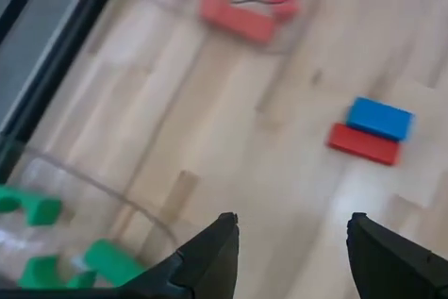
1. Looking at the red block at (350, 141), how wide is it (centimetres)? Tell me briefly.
I'd put it at 2.5 centimeters.
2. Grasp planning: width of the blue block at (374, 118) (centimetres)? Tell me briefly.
Something like 3.2 centimeters.
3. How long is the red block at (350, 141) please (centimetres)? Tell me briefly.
That's around 7.5 centimeters.
